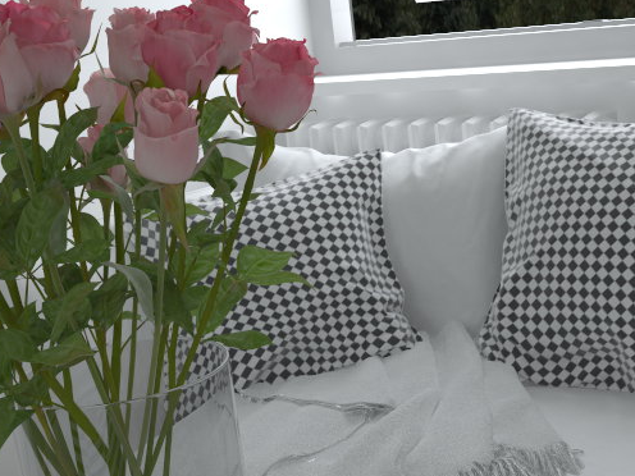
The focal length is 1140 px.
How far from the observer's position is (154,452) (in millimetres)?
828

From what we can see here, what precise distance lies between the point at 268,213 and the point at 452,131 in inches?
21.9

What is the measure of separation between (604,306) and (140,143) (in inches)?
44.9

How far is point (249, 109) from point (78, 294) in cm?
18

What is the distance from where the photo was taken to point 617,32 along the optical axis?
7.54ft

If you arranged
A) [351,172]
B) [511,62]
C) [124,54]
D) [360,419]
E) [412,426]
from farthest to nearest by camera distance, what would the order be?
[511,62] > [351,172] > [360,419] > [412,426] > [124,54]

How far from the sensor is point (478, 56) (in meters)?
2.50

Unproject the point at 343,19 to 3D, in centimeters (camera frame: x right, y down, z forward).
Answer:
(6, -53, 275)

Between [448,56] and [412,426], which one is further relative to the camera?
[448,56]

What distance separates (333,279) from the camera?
6.14 ft

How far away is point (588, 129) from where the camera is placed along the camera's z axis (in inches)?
72.9

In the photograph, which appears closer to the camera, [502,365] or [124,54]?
[124,54]

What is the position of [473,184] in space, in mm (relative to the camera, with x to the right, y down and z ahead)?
(271, -93, 1967)

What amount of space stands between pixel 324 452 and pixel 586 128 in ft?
2.30

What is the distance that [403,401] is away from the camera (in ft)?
5.51

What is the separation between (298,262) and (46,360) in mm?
1180

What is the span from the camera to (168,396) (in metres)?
0.83

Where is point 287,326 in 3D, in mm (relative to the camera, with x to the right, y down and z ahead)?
(-47, 143, 1848)

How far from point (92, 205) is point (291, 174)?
1.42ft

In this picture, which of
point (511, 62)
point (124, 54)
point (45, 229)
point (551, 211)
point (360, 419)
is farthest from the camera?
point (511, 62)

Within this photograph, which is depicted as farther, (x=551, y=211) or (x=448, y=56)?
(x=448, y=56)

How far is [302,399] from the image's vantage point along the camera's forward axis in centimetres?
178

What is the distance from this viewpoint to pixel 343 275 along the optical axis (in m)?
1.88
